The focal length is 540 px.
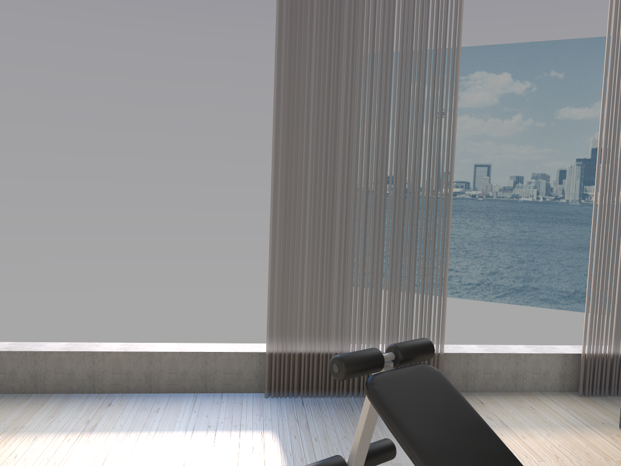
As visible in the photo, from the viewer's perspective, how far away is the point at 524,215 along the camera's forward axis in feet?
99.5

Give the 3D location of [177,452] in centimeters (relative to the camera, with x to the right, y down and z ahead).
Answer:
(-63, 105, 257)

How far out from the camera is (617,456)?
8.82ft

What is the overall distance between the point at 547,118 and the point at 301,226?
1184 inches

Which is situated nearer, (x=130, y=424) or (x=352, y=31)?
(x=130, y=424)

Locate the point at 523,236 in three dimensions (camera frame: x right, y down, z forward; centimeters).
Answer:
(1206, 22, 3042)

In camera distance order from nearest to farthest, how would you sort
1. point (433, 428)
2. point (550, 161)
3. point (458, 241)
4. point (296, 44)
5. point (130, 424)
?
1. point (433, 428)
2. point (130, 424)
3. point (296, 44)
4. point (550, 161)
5. point (458, 241)

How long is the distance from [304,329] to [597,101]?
30.5 m

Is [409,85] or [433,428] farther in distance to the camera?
[409,85]

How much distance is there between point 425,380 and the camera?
1.79m

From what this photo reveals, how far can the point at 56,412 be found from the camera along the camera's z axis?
297 cm

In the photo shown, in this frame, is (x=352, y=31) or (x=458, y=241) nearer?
(x=352, y=31)

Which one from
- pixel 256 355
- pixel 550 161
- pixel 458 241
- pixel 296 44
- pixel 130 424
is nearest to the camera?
pixel 130 424

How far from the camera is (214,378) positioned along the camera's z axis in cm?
331

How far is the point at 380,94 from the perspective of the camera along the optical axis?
321 cm

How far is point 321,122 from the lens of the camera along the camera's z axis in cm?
318

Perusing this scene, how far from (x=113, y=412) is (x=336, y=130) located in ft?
6.73

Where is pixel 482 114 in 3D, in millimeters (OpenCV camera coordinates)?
(9883, -6780, 30914)

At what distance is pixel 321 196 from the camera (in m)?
3.21

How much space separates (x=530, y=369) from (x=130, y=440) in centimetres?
249

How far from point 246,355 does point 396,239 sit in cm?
117

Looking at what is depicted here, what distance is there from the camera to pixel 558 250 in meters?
29.7

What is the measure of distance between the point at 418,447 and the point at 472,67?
32.4 meters
